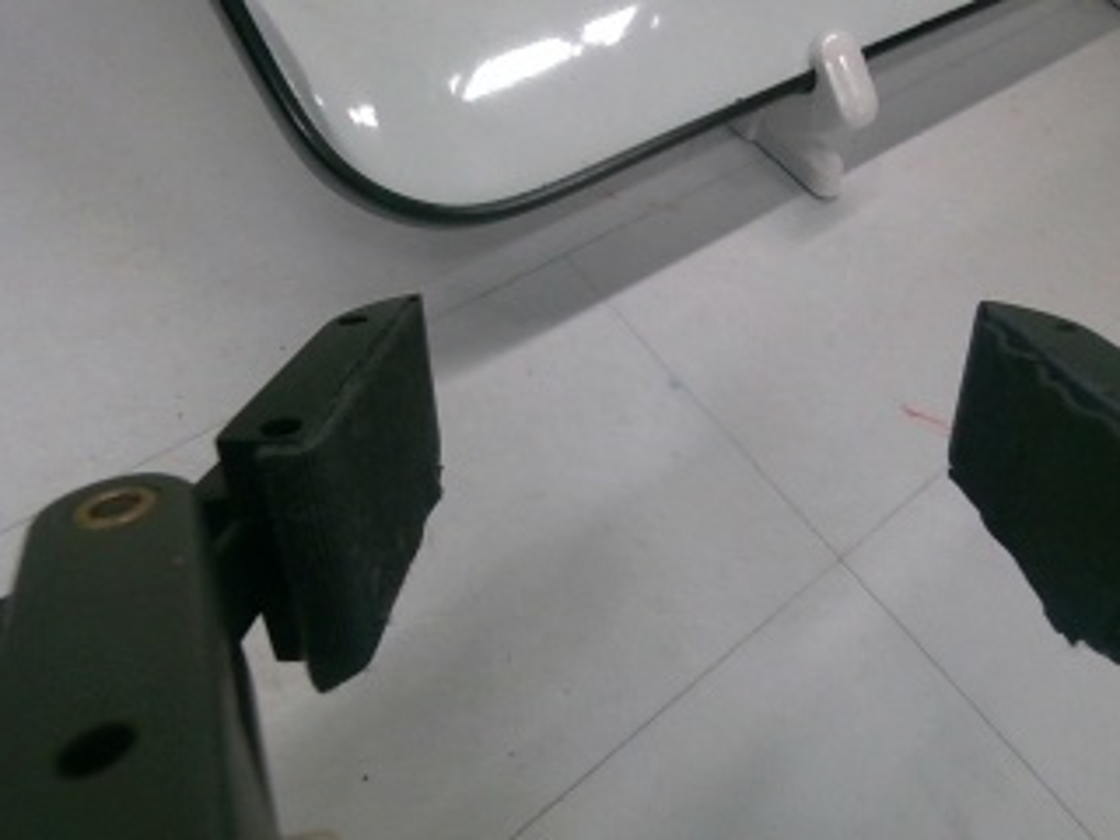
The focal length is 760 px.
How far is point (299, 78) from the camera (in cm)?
12.3
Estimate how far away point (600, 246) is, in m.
0.182
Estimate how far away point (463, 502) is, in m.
0.144
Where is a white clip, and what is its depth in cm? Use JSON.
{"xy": [796, 127], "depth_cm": 19.0}
